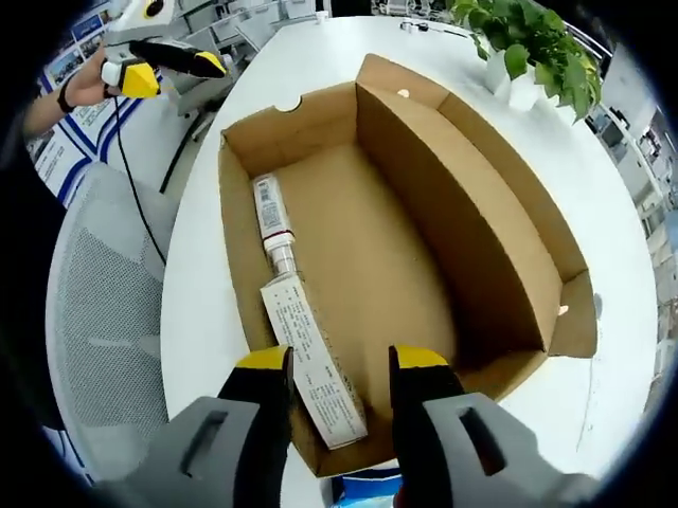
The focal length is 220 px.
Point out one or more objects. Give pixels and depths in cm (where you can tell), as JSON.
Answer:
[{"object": "open brown cardboard shoe box", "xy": [466, 212], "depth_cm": 13.3}, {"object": "blue-and-white soft packet", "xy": [366, 489]}]

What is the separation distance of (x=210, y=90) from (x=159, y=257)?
67.21 inches

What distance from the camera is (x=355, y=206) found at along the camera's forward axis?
0.741ft

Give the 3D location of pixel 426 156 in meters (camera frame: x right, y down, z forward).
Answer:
(0.066, -0.072, 0.151)

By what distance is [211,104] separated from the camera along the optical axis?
55.99 inches

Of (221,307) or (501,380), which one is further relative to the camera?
(221,307)

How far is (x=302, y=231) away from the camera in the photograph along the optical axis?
0.220 m

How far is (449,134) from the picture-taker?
193 mm

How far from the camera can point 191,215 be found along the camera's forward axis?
25.4 centimetres

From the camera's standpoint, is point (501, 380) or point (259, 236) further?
point (259, 236)

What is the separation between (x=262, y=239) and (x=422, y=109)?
0.229m

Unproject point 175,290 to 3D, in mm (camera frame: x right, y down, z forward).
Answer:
(-200, 48, 215)

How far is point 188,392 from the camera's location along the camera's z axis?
0.168m

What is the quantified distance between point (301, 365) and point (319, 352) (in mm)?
14

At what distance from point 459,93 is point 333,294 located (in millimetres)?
446

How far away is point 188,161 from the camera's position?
1.431 m

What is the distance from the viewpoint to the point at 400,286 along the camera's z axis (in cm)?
19.2

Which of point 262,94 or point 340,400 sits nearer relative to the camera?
point 340,400
